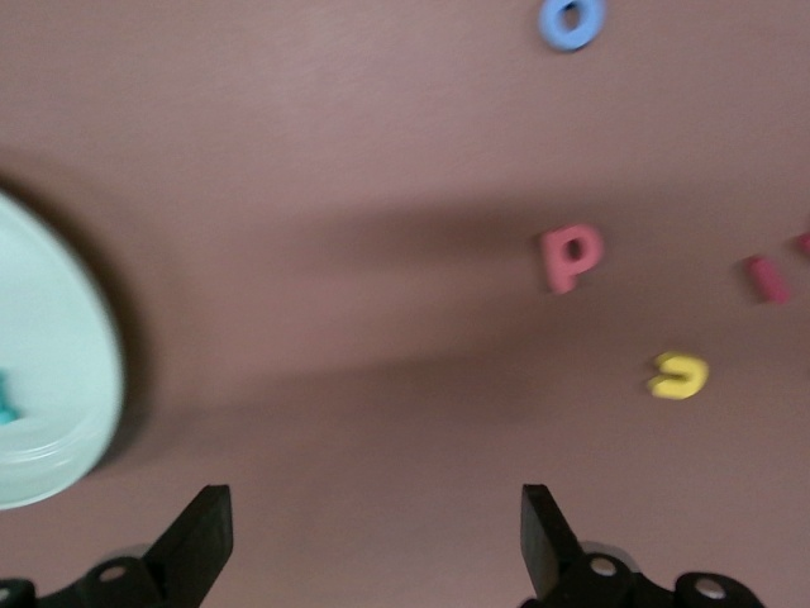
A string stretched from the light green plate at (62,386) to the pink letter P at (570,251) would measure 28.8 cm.
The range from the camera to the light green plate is 27.4 cm.
